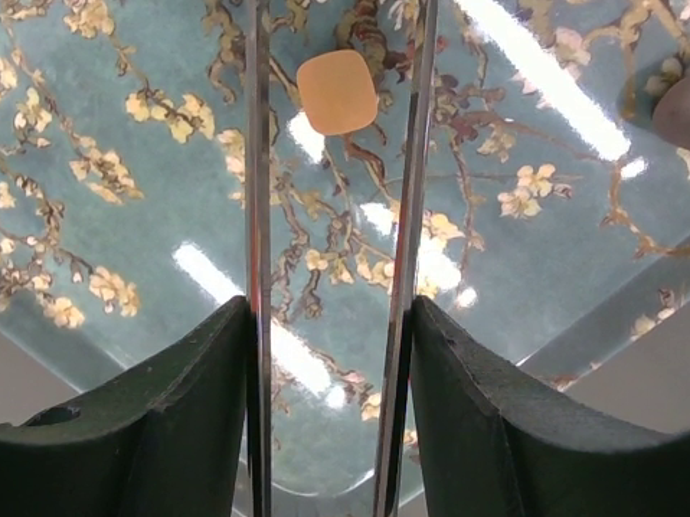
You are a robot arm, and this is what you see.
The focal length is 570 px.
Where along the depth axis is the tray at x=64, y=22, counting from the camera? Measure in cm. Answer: 20.8 cm
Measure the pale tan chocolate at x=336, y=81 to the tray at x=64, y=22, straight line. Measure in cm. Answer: 10.6 cm
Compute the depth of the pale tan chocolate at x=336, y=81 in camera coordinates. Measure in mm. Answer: 193 mm
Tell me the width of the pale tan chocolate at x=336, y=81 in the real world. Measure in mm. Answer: 25 mm
